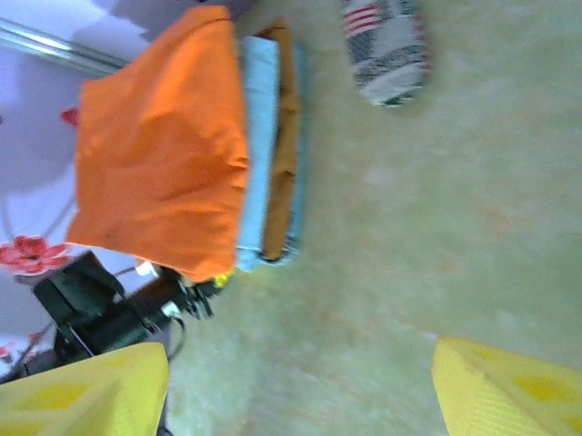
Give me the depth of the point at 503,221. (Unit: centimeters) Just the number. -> 24.4
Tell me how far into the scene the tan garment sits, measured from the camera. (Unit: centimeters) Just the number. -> 38.4
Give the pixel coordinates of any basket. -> not found
